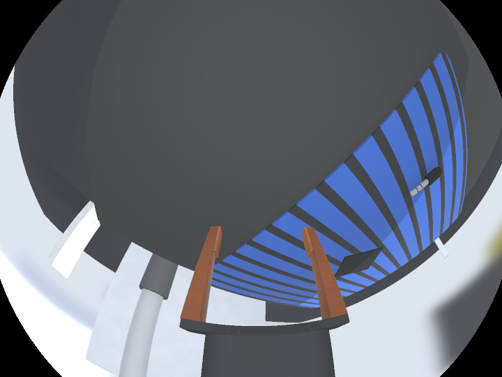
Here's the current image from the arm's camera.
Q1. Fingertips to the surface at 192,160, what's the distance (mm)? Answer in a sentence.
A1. Measured at the fingertips, my distance to the surface at 192,160 is 82 mm.

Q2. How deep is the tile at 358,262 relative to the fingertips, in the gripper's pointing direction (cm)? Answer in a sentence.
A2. Depth-wise, along the approach, the tile at 358,262 lies in front of the fingers by 1.9 cm.

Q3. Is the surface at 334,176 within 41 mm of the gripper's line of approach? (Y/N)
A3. N.

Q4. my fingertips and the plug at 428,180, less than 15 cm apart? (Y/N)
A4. N.

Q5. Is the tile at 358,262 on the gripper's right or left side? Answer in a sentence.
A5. Relative to the end effector, the tile at 358,262 falls on the right.

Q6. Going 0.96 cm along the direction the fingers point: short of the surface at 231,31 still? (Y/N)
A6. Y.

